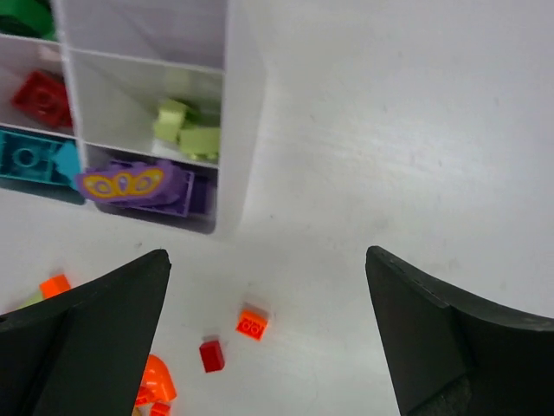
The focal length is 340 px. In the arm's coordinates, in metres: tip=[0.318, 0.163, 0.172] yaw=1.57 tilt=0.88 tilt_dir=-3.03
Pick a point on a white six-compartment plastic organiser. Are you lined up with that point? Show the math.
White six-compartment plastic organiser: at (171, 64)
Spot straight below the gripper: (297, 232)
Gap right in the picture: about -0.057 m
Gap up in the picture: about 0.099 m
Picture right, in the arm's axes = (cos(yaw), sin(yaw)) = (cos(1.57), sin(1.57)) = (0.001, 1.000)
Picture up, in the arm's axes = (-sin(yaw), cos(yaw)) = (-1.000, 0.001)
Move = gap right * picture right + gap up * picture up = -0.057 * (0.001, 1.000) + 0.099 * (-1.000, 0.001) = (-0.099, -0.057) m
Target = tip + move = (0.318, 0.163) + (-0.099, -0.057) = (0.219, 0.106) m
Length of the move = sqrt((-0.099)^2 + (-0.057)^2) = 0.114 m
Lined up (within 0.02 m)? 0.114 >= 0.02, so no
